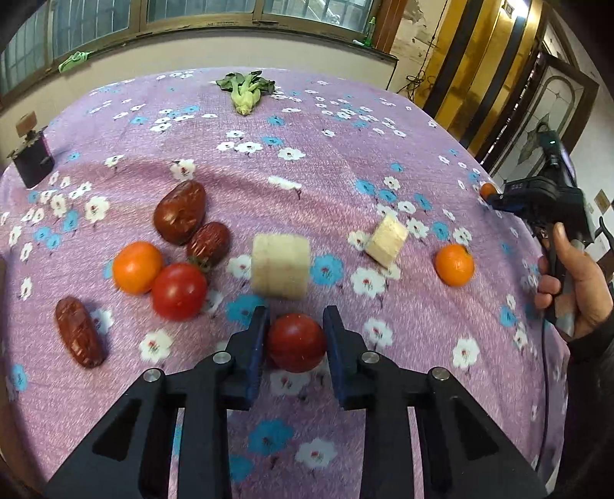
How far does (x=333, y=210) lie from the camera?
17.2cm

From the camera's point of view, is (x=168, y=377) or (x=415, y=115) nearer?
(x=168, y=377)

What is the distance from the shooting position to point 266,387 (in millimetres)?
106

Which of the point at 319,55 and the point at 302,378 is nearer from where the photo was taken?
the point at 302,378

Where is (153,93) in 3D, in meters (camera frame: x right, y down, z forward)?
(-0.260, -0.292, 0.303)

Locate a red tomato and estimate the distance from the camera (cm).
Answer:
[296,342], 9.6 cm

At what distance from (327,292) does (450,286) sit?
0.110 m

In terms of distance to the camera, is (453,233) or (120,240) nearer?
(120,240)

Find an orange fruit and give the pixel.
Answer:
[137, 267]

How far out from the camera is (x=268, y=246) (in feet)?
0.390

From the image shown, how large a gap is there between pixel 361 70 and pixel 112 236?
54.47 inches

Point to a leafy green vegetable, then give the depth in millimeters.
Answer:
(245, 91), 270 millimeters

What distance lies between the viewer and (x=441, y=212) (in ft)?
0.733

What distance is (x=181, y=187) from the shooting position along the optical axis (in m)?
0.140

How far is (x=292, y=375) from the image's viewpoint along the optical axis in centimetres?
11.3

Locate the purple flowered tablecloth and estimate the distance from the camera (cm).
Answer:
(345, 161), 23.5 cm

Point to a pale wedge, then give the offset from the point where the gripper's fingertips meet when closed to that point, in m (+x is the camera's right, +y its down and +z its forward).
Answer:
(386, 240), offset (0.059, -0.042, 0.016)

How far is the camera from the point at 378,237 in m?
0.148

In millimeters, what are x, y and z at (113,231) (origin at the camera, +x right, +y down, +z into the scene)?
(-136, -15, 139)

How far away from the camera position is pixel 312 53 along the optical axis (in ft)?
2.864

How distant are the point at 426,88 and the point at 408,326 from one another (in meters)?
1.544

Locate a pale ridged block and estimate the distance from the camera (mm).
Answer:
(281, 265), 117 mm

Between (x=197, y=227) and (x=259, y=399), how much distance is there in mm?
109
